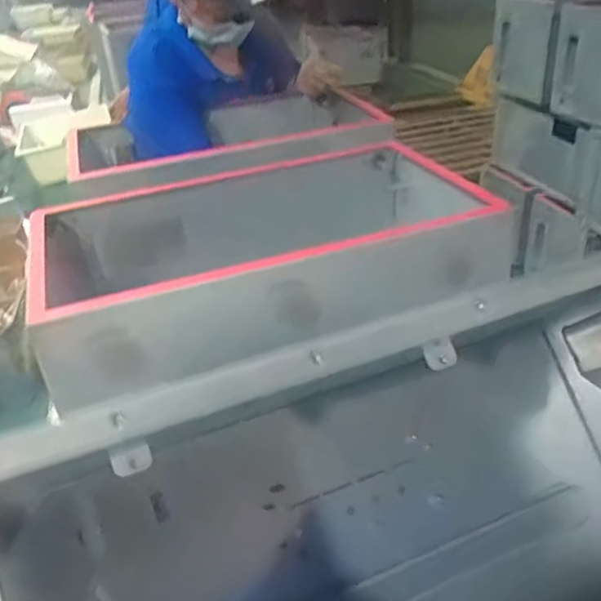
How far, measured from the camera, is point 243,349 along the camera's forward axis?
2.265 feet

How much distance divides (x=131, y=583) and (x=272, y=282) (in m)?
0.30

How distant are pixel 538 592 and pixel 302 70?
981mm

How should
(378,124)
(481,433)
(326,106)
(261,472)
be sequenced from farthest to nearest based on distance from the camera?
(326,106), (378,124), (481,433), (261,472)

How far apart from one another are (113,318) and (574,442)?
0.51 m

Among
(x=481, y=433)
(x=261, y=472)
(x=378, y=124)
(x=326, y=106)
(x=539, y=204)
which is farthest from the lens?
(x=539, y=204)

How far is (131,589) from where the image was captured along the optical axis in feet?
1.77

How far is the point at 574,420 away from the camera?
708mm

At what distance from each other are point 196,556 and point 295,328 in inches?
9.80

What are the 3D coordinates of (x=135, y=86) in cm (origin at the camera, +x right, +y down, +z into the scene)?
(-30.1, -39.3, 116.7)

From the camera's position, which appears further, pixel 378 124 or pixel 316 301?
pixel 378 124

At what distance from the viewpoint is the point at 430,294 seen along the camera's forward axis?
0.71m

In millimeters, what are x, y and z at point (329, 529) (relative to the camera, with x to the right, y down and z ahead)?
(26, 209, 580)

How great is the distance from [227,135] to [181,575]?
3.075 ft

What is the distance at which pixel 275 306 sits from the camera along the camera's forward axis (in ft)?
2.19

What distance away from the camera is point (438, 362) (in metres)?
0.39

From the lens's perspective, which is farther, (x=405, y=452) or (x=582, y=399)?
(x=582, y=399)

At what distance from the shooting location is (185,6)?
1.12 m

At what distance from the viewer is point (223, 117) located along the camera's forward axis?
125.1 cm

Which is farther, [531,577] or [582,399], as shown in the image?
[582,399]

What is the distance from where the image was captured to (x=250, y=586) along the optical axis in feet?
1.86

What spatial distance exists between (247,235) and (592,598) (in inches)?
24.70

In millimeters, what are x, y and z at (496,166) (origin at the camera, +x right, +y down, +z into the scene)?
(804, -549, 2619)
